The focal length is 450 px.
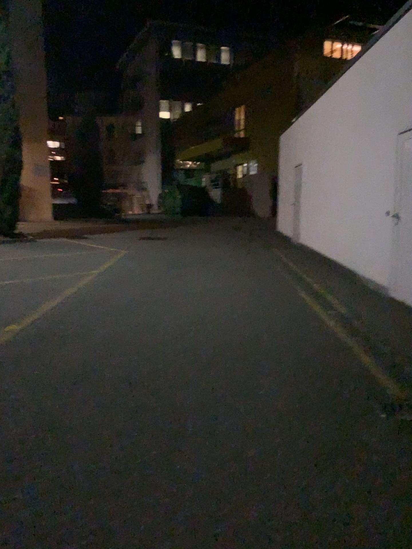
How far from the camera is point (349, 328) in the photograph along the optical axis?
470 cm

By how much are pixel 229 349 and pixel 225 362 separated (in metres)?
0.32

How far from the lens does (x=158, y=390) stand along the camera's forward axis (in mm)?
3205

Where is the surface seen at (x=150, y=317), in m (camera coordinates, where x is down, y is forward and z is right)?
(0.54, 4.98, -0.60)

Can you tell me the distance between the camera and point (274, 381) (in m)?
3.44

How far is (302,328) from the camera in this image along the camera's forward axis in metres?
4.75

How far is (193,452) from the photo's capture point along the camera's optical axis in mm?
2457

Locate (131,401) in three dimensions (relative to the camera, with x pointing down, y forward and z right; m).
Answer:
(0.89, 3.03, -0.50)

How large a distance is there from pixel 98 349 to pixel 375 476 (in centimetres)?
249

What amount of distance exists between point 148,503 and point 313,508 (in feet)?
2.46

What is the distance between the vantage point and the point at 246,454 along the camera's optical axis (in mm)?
2463

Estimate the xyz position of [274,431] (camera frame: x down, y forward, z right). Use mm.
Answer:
(984, 2736, 421)

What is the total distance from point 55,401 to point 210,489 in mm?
1336

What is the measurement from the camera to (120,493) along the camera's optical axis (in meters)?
2.12

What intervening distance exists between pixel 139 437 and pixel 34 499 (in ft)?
2.19

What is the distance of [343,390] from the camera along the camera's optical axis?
131 inches

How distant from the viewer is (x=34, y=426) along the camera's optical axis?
269 centimetres
